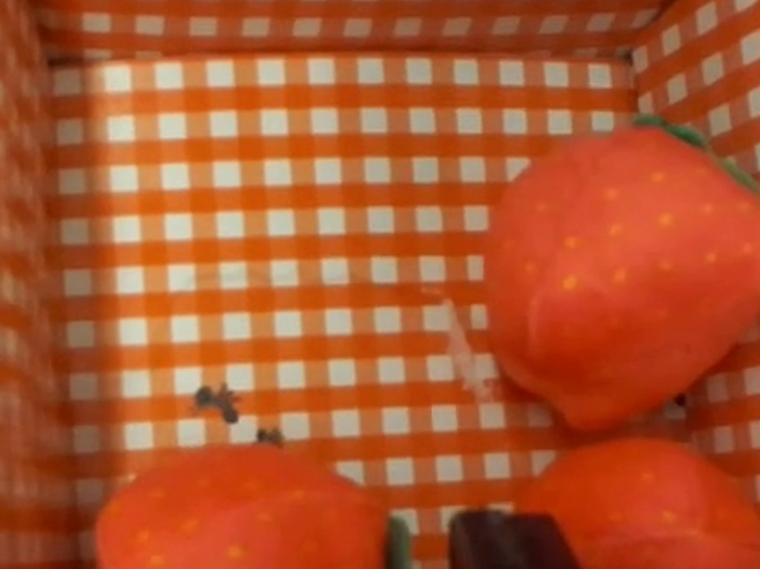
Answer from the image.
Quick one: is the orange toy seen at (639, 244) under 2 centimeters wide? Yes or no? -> No.
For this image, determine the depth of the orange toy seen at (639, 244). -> About 20.5 centimeters.
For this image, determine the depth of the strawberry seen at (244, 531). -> About 19.0 centimeters.
